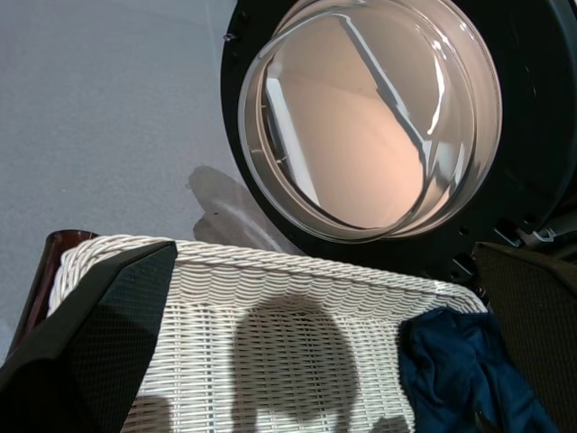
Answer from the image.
Range to the spot at pixel (220, 312)?
[A] 43 centimeters
[B] 31 centimeters
[C] 22 centimeters
Answer:
[B]
Range to the spot at pixel (266, 120)?
[A] 60 centimeters
[B] 42 centimeters
Answer:
[B]
Range to the spot at pixel (145, 224)?
[A] 105 centimeters
[B] 71 centimeters
Answer:
[B]
Range to the spot at pixel (56, 290)?
[A] 21 centimeters
[B] 34 centimeters
[C] 55 centimeters
Answer:
[A]
Range to the spot at pixel (238, 207)?
[A] 120 centimeters
[B] 240 centimeters
[C] 85 centimeters
[D] 170 centimeters
Answer:
[C]
Range to the spot at pixel (445, 417)?
[A] 16 centimeters
[B] 34 centimeters
[C] 74 centimeters
Answer:
[B]
What is the distance between the spot at pixel (238, 207) and the spot at pixel (220, 312), measured point to point?
[A] 96 centimeters
[B] 55 centimeters
Answer:
[B]
From the camera, how far is the spot at pixel (351, 149)?
[A] 8 centimeters
[B] 39 centimeters
[C] 18 centimeters
[D] 84 centimeters
Answer:
[B]
